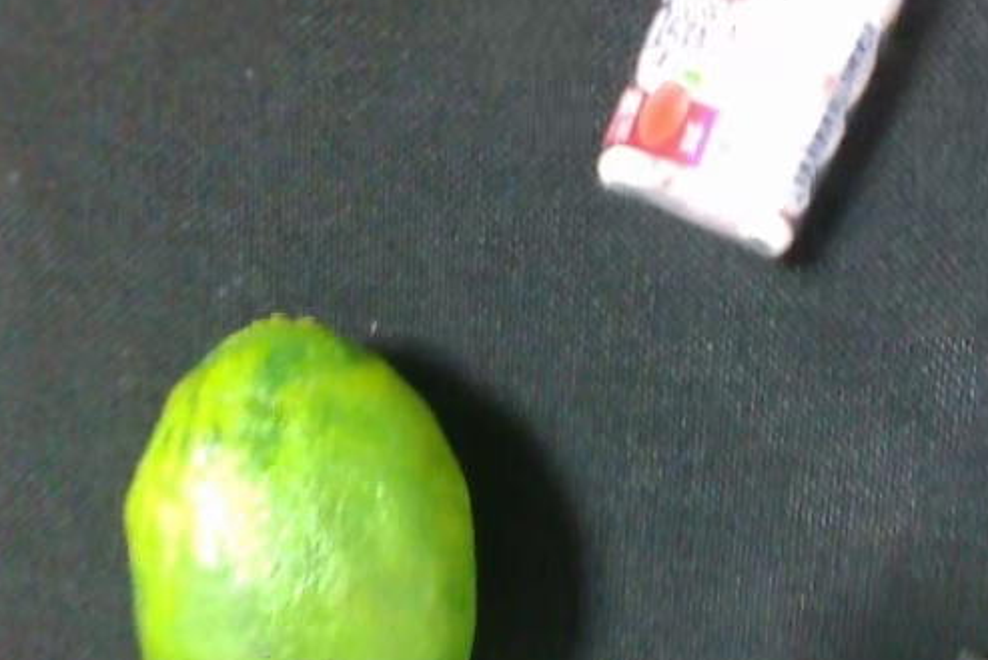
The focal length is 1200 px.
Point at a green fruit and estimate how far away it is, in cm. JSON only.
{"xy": [301, 534], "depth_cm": 20.5}
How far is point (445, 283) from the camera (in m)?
0.251
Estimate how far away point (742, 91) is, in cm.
21.1
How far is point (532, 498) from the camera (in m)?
0.259
